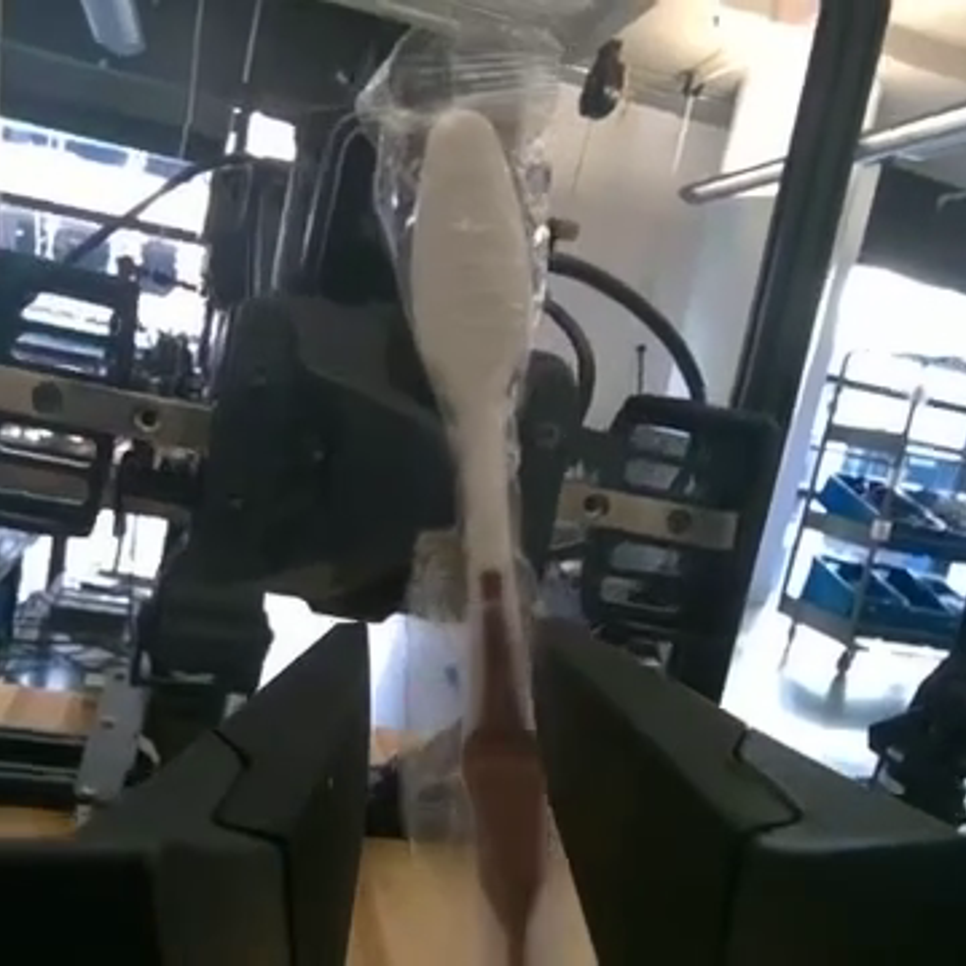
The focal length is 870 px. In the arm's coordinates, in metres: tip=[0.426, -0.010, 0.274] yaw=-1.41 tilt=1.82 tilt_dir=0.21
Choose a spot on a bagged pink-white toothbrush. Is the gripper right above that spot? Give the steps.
Bagged pink-white toothbrush: at (473, 296)
Going straight down, the gripper lands at: (461, 642)
Gap right in the picture: about -0.006 m
Gap up in the picture: about 0.004 m
Picture right, in the arm's axes = (cos(yaw), sin(yaw)) = (cos(-1.41), sin(-1.41)) = (0.160, -0.987)
Picture up, in the arm's axes = (-sin(yaw), cos(yaw)) = (0.987, 0.160)
Move = gap right * picture right + gap up * picture up = -0.006 * (0.160, -0.987) + 0.004 * (0.987, 0.160) = (0.003, 0.007) m
Target = tip + move = (0.426, -0.010) + (0.003, 0.007) = (0.429, -0.003) m
Distance to move = sqrt(0.003^2 + 0.007^2) = 0.008 m
Lined up (within 0.02 m)? 0.008 < 0.02, so yes
